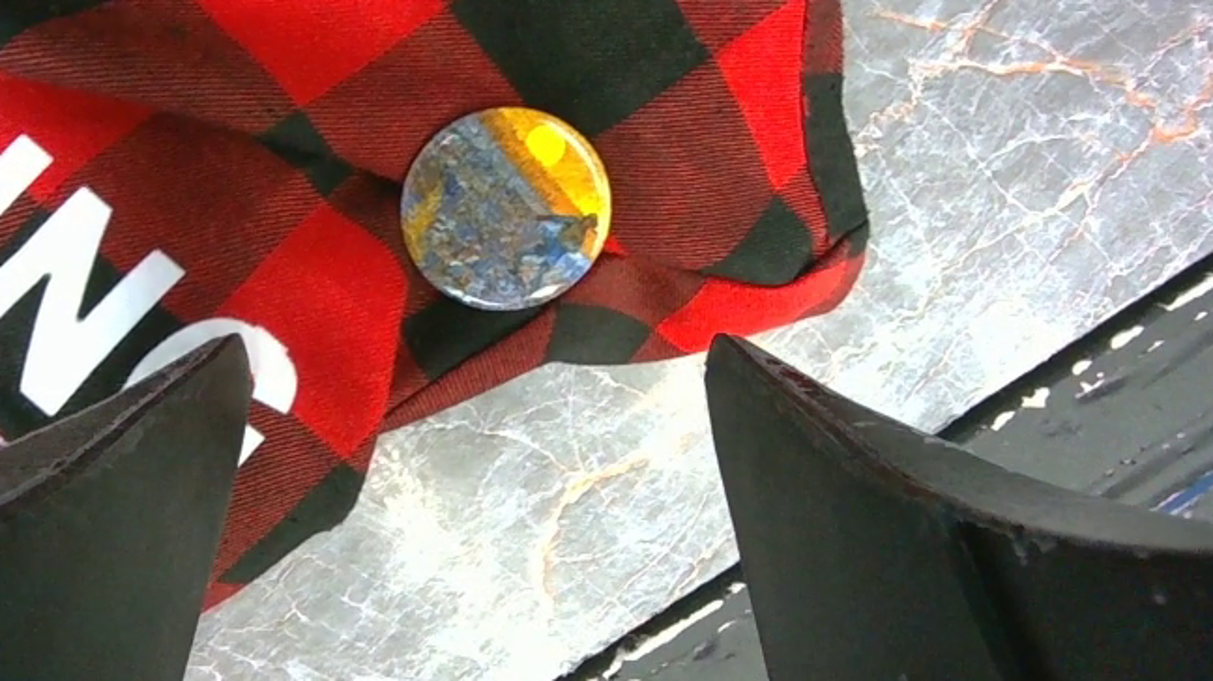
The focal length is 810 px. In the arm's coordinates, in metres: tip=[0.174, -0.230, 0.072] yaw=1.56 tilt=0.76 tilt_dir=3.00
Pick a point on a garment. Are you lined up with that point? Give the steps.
Garment: pixel (92, 38)
Where the gripper would land, going straight down: (463, 325)
Offset right in the picture ≈ -0.068 m
Offset up in the picture ≈ 0.057 m
Picture right, in the arm's axes = (cos(yaw), sin(yaw)) = (cos(1.56), sin(1.56)) = (0.011, 1.000)
Picture up, in the arm's axes = (-sin(yaw), cos(yaw)) = (-1.000, 0.011)
Move = offset right × picture right + offset up × picture up = -0.068 × (0.011, 1.000) + 0.057 × (-1.000, 0.011) = (-0.058, -0.067) m
Goal = tip + move = (0.174, -0.230) + (-0.058, -0.067) = (0.116, -0.297) m
Distance to move = √((-0.058)² + (-0.067)²) = 0.089 m
Lined up (within 0.02 m)? 0.089 ≥ 0.02, so no
